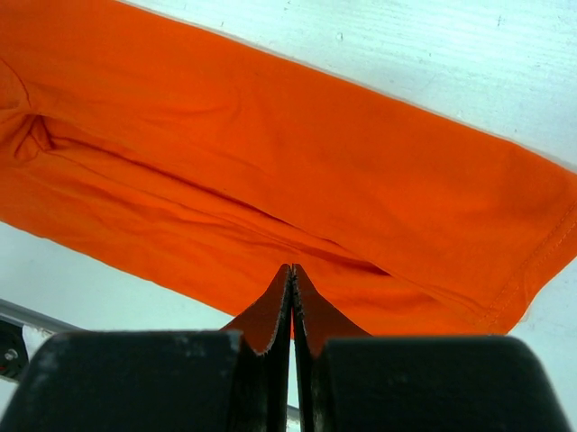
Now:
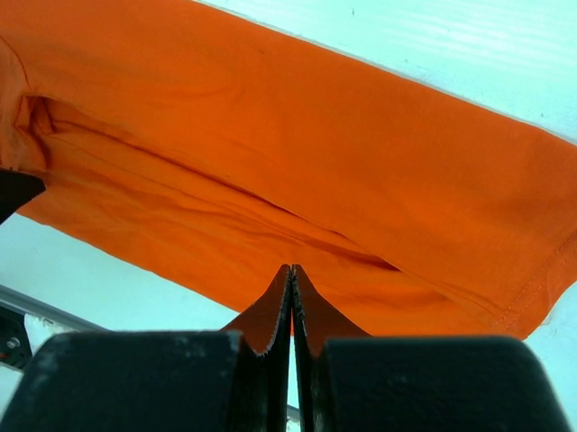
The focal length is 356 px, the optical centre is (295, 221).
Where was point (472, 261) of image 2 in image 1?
[457, 264]
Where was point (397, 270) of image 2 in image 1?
[387, 275]
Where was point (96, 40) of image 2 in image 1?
[95, 62]
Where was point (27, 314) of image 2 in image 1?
[25, 326]
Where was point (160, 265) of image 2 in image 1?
[159, 274]
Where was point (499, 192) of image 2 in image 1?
[479, 201]
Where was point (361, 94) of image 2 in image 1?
[350, 112]
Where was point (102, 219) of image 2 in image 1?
[102, 231]
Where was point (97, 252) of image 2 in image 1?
[97, 263]
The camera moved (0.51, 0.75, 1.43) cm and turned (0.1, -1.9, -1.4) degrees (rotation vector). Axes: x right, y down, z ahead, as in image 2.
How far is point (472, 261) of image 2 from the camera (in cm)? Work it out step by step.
Same point in image 1: (457, 264)
Lens distortion: small
Corrected for the turn = (457, 264) rotated by (-0.1, 1.9, 1.4) degrees = (470, 269)
Shift in y = 269 - 261 = 8 px, too small to triangulate
Estimated depth ≈ 22.3 cm
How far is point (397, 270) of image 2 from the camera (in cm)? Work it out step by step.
Same point in image 1: (387, 275)
Lens distortion: small
Corrected for the turn = (387, 275) rotated by (-0.1, 1.9, 1.4) degrees = (398, 279)
Shift in y = 279 - 270 = 9 px, too small to triangulate
Estimated depth ≈ 24.1 cm
